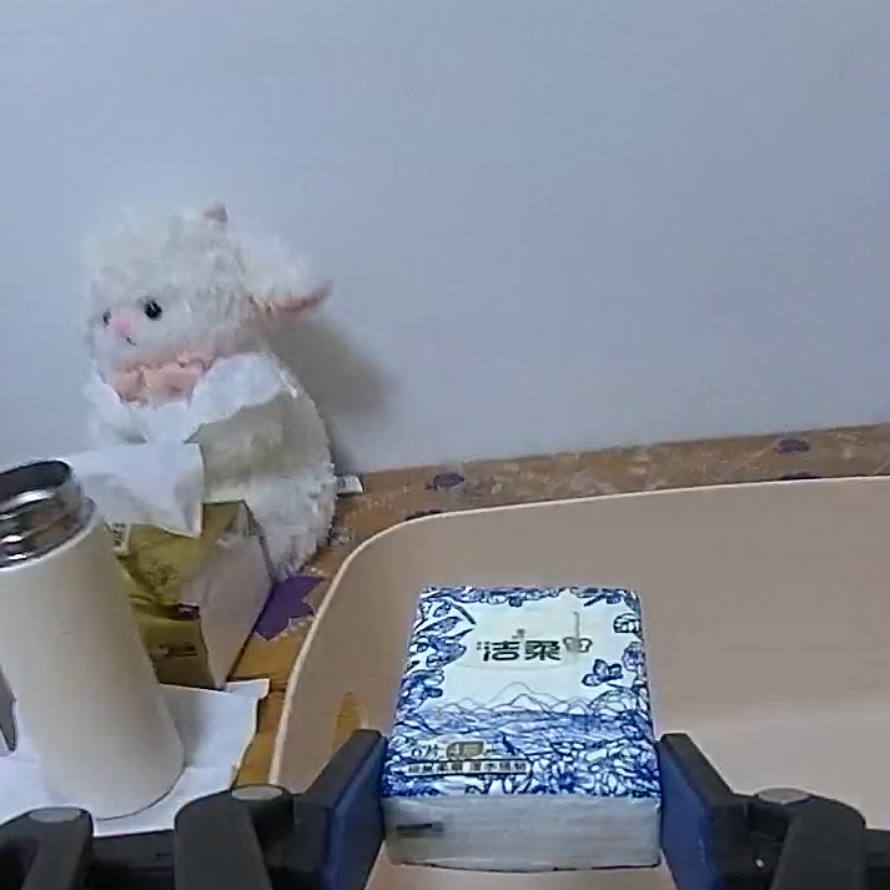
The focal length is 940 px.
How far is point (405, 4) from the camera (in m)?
0.514
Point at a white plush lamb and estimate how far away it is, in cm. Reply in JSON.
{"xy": [205, 366], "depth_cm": 51.0}
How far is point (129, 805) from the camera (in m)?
0.377
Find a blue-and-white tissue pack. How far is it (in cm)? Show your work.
Pixel: (526, 715)
Edges: (392, 729), (654, 729)
Size in pixels = 654 − 392 = 262 px
Physical size ≈ 4.2 cm
Depth = focal length × physical size ÷ size in pixels = 940 × 4.2 ÷ 262 = 15.1 cm
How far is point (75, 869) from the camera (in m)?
0.081
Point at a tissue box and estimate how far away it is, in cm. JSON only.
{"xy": [186, 591], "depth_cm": 44.1}
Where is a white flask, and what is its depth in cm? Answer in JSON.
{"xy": [68, 640], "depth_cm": 33.6}
